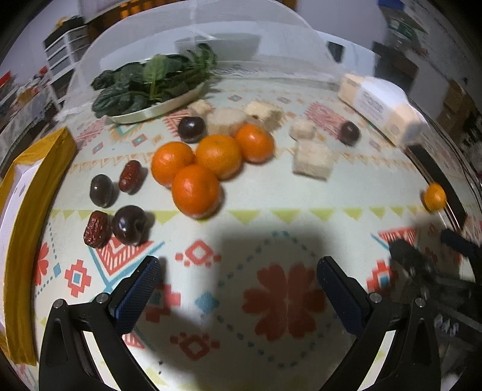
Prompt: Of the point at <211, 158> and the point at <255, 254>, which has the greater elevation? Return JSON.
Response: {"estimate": "point at <211, 158>"}

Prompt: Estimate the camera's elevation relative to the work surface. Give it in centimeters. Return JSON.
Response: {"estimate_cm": 11.8}

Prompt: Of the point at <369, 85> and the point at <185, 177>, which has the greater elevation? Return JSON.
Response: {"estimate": "point at <369, 85>"}

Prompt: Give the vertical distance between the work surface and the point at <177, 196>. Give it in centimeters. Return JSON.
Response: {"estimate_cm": 2.7}

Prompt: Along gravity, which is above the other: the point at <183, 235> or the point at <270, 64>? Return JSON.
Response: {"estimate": "point at <270, 64>"}

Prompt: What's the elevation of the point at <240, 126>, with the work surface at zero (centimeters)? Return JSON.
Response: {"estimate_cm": 2.6}

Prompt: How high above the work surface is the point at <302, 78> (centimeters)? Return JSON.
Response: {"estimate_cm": 1.6}

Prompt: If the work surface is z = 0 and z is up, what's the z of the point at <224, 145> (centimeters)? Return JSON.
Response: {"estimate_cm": 2.9}

